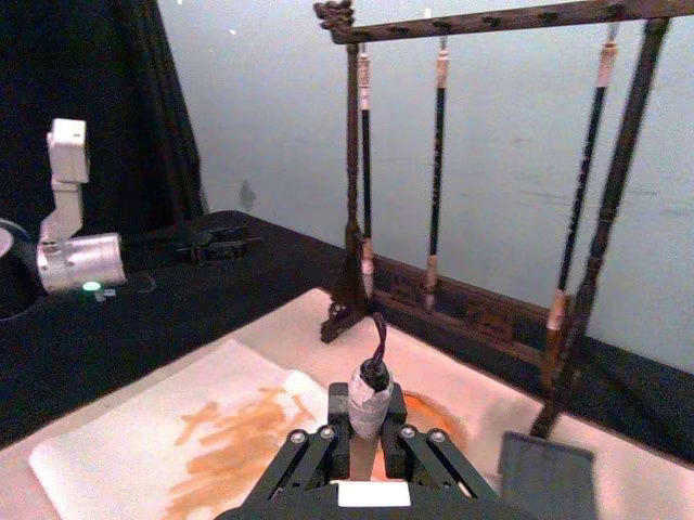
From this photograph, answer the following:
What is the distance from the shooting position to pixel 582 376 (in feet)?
1.456

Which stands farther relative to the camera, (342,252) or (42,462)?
(342,252)

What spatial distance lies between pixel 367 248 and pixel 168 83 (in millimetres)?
770

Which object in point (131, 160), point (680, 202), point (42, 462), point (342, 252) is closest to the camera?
point (42, 462)

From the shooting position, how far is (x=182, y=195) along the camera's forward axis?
107.7 centimetres

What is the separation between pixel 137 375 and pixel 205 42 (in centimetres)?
68.8

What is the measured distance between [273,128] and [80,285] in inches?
19.05

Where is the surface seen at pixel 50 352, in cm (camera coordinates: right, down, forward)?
(-37.7, 11.8, 54.2)

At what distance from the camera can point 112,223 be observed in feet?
3.278

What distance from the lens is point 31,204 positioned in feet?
2.863

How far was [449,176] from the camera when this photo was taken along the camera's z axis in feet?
1.886

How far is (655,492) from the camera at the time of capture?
0.325 metres

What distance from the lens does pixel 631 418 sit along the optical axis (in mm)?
391

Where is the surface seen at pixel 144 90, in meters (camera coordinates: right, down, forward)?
(-0.454, -0.387, 0.963)

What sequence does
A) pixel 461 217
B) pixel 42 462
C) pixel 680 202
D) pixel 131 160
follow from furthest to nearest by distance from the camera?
pixel 131 160 > pixel 461 217 > pixel 680 202 > pixel 42 462

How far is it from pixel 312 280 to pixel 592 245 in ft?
1.399

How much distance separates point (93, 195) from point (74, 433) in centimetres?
69.8

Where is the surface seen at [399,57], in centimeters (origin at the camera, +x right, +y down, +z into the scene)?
(7.3, -26.8, 56.0)

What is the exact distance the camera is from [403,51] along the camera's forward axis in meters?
0.553

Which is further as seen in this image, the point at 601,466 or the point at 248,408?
the point at 248,408

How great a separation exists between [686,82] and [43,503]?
0.658 metres

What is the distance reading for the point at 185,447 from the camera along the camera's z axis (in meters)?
0.390

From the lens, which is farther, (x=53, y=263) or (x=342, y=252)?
(x=342, y=252)
